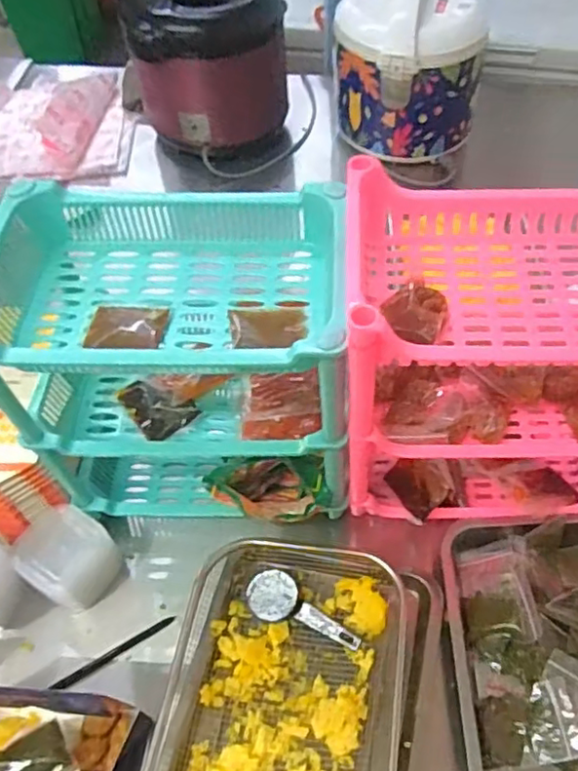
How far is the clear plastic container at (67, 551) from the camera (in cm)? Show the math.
Opposite edges: (28, 527), (110, 589)
True size: about 11.1 cm
Apparent size = sqrt((110 - 28)^2 + (589 - 527)^2) = 103 px
Focal length: about 630 px
Distance = focal length * true size / apparent size = 630 * 11.1 / 103 = 67.9 cm
